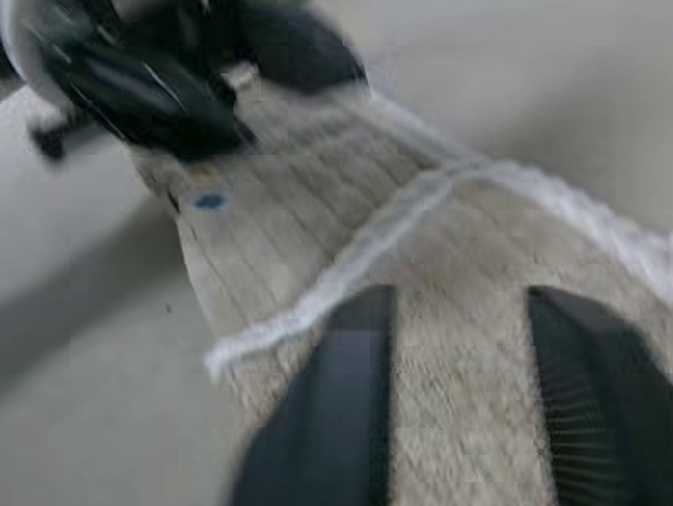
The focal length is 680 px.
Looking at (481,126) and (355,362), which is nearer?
(355,362)

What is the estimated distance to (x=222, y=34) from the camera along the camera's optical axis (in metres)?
0.23

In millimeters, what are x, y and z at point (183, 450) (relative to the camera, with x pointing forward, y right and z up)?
(209, -46, -60)

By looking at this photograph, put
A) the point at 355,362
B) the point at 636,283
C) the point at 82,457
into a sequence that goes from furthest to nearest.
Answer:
the point at 82,457
the point at 636,283
the point at 355,362

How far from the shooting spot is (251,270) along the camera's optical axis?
0.24 metres

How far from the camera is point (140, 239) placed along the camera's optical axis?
0.30 meters

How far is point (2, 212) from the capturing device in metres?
0.40

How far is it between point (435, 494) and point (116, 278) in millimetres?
186

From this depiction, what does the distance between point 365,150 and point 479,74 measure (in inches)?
2.36

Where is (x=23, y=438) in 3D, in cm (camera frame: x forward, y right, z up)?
(24.7, -11.1, -6.6)

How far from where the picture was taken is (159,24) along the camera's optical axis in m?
0.22

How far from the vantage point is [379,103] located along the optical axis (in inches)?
11.26

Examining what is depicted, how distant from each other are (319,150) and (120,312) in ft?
0.33

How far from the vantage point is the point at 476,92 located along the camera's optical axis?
0.863ft

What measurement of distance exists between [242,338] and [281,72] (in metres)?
0.09

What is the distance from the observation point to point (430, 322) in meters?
0.19

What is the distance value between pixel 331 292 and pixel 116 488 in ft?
0.29

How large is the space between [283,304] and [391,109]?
4.09 inches

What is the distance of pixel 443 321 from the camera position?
0.609 ft

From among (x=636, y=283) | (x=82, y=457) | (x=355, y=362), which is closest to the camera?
(x=355, y=362)

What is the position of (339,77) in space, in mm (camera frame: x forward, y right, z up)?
(207, 1, 54)

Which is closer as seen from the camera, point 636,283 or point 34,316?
point 636,283

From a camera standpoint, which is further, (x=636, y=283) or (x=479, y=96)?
(x=479, y=96)
